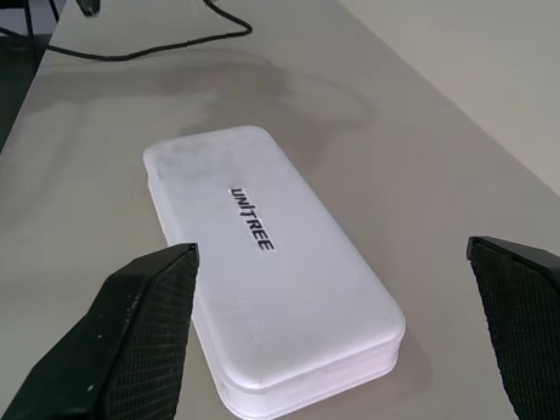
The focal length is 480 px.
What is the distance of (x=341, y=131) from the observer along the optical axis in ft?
1.341

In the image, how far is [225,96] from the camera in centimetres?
45.6

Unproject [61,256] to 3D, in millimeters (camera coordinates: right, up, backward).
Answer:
(-129, -28, -287)

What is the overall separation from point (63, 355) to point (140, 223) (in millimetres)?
256

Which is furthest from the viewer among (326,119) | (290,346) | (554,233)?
(326,119)

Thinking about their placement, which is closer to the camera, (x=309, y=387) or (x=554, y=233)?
(x=309, y=387)

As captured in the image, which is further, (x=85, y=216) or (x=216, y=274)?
(x=85, y=216)

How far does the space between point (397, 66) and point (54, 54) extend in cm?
37.4

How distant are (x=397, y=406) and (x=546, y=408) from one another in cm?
15.2

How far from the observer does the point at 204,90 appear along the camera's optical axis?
0.463 meters

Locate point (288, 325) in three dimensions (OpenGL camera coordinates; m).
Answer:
(0.004, -0.050, -0.208)

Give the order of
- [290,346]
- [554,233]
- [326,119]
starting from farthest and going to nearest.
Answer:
[326,119] → [554,233] → [290,346]

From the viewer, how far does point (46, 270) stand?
10.98 inches

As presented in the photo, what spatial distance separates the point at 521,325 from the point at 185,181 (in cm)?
23.5

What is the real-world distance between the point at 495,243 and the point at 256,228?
0.577 ft

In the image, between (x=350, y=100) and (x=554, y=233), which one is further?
(x=350, y=100)

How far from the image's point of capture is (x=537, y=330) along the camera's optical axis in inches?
2.90

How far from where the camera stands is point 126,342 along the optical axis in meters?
0.065

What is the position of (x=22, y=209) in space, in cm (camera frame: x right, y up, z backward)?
(-17.0, 0.0, -32.0)

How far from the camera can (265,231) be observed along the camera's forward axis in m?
0.257

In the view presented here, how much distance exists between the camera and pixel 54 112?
423mm

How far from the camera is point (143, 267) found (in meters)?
0.084

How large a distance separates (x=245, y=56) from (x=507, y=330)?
0.493m
